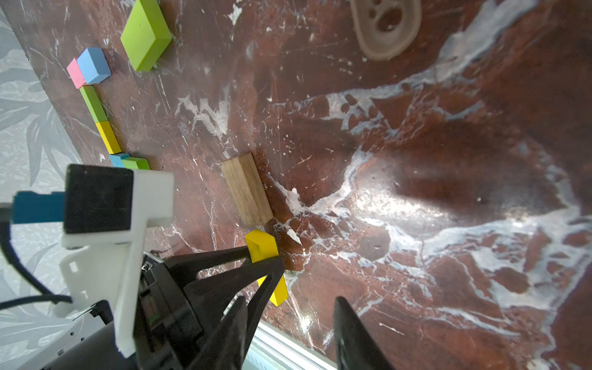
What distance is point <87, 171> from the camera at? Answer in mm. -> 99 millimetres
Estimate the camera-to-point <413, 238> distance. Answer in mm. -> 126 millimetres
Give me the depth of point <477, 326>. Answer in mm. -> 124 millimetres
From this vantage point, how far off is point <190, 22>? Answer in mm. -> 164 millimetres
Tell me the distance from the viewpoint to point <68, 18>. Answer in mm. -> 286 millimetres
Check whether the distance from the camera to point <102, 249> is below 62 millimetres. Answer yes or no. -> No
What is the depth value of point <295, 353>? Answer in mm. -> 270 millimetres
